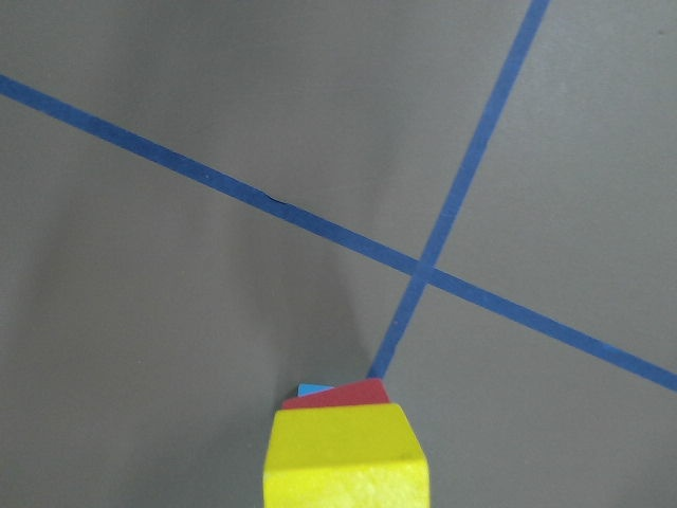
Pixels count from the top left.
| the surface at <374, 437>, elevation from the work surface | 0.127 m. |
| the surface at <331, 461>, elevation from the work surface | 0.140 m. |
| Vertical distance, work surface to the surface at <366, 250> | 0.000 m. |
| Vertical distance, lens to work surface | 0.286 m. |
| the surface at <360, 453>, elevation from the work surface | 0.138 m. |
